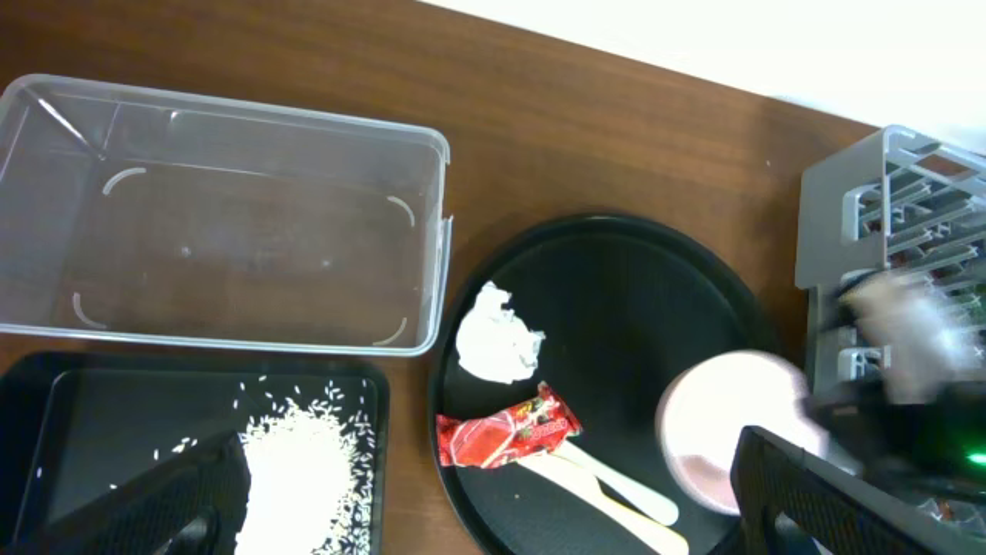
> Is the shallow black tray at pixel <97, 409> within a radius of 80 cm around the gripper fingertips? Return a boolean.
true
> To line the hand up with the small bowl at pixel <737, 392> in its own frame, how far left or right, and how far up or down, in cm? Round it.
right by 20 cm / down by 20 cm
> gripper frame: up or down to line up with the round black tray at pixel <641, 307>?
down
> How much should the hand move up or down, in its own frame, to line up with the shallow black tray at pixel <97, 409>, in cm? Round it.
down by 19 cm
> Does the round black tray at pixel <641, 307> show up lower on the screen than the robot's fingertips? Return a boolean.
false
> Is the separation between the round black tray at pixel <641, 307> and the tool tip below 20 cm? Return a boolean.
false
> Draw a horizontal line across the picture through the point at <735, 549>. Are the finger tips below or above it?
above
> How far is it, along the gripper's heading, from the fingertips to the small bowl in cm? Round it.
27 cm
